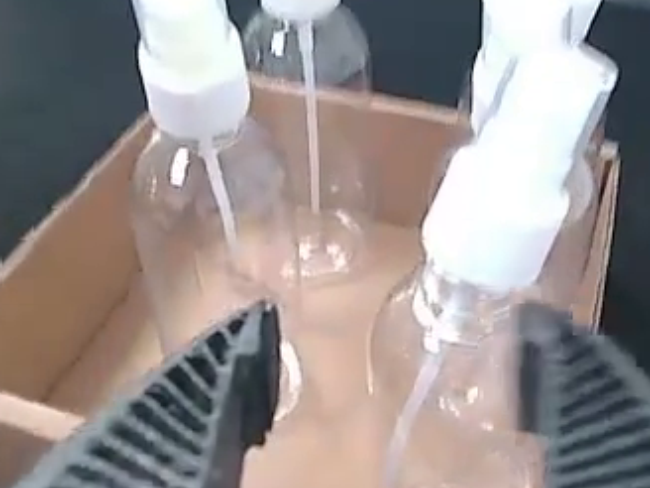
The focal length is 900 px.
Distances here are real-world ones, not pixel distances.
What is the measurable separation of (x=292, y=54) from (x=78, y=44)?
0.182m

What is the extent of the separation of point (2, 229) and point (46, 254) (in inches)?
2.89

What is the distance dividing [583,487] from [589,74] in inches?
3.12

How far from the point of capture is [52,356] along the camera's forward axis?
0.894 ft

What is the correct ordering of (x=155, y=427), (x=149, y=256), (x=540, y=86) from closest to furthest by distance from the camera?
1. (x=155, y=427)
2. (x=540, y=86)
3. (x=149, y=256)

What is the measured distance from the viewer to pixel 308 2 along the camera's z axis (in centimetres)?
24.2

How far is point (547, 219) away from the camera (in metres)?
0.160

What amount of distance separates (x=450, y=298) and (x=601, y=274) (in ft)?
0.284

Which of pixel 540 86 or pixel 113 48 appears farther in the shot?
pixel 113 48

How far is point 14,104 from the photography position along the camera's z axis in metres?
0.375

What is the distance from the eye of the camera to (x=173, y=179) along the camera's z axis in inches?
8.19

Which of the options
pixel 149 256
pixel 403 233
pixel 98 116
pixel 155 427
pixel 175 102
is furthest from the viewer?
pixel 98 116

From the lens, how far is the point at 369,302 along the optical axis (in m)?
0.295

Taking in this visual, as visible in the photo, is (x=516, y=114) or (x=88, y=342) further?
(x=88, y=342)

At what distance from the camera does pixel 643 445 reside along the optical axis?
3.80 inches

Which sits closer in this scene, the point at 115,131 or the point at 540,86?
the point at 540,86

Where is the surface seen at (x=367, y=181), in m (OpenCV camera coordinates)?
(0.014, -0.021, 0.305)

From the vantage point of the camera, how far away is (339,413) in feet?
0.876

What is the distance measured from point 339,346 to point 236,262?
0.071 meters

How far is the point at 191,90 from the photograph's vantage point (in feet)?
0.618

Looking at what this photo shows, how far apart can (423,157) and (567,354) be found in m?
0.194

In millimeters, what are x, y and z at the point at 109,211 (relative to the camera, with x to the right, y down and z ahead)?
(-67, -10, 287)

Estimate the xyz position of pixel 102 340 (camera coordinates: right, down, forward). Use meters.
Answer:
(-0.070, 0.030, 0.291)
